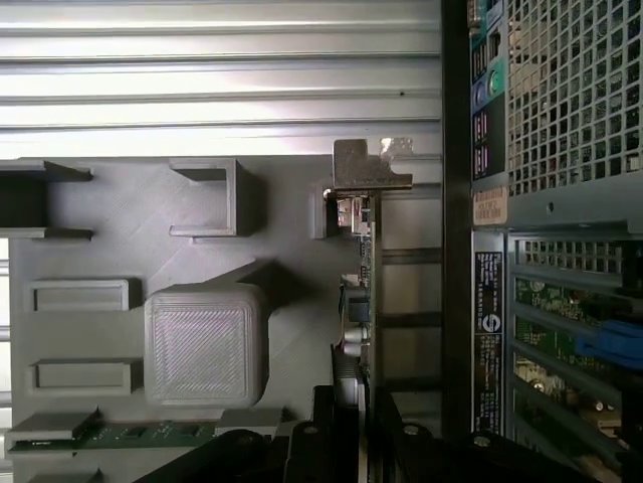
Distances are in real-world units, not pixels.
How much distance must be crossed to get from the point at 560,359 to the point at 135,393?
0.242 meters

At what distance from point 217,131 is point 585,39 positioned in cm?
18.4

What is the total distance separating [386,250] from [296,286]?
0.190 feet

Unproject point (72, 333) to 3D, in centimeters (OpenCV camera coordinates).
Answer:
(-14.4, 5.1, 22.7)

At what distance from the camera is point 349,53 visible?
0.238m

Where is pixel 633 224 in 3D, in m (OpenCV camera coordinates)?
(0.087, -0.006, 0.108)

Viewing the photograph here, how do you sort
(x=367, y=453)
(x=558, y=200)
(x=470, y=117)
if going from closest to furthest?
(x=367, y=453) → (x=558, y=200) → (x=470, y=117)

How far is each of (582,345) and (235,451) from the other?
10.3 centimetres

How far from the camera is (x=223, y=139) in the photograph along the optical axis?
9.33 inches

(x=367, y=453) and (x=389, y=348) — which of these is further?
(x=389, y=348)

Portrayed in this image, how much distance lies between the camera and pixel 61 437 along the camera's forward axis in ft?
0.666

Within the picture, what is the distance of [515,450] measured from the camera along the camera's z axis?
0.094 meters

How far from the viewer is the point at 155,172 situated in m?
0.229

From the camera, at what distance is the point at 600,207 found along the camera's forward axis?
4.79 inches

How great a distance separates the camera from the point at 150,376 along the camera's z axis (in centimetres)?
9.4

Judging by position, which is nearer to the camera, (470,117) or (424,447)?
(424,447)

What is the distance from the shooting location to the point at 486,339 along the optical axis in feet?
0.730

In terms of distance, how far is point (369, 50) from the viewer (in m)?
0.238

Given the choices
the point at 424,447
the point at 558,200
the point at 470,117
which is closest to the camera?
the point at 424,447

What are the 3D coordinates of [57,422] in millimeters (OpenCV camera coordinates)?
(-143, 95, 212)

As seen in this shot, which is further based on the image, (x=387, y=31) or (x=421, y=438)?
(x=387, y=31)

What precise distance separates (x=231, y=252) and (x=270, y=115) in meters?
0.085

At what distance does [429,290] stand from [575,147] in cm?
12.4
